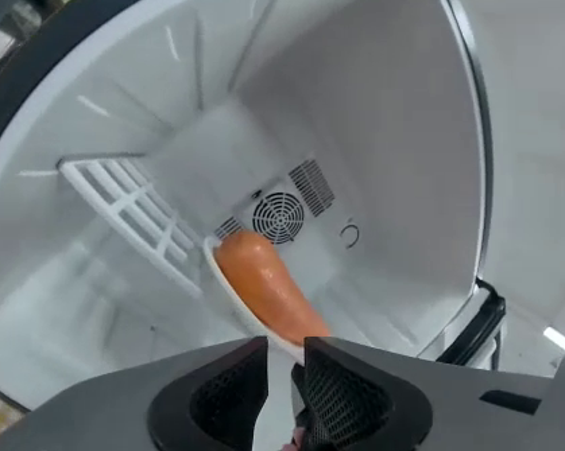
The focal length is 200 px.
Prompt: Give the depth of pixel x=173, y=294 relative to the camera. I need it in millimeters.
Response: About 287 millimeters

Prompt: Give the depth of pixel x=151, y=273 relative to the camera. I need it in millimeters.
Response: About 265 millimeters

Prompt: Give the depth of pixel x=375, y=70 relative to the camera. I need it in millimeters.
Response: About 149 millimeters

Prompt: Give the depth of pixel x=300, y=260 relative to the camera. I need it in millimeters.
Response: About 350 millimeters

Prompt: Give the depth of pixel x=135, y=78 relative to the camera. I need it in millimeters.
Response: About 67 millimeters

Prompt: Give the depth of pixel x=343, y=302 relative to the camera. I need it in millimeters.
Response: About 334 millimeters

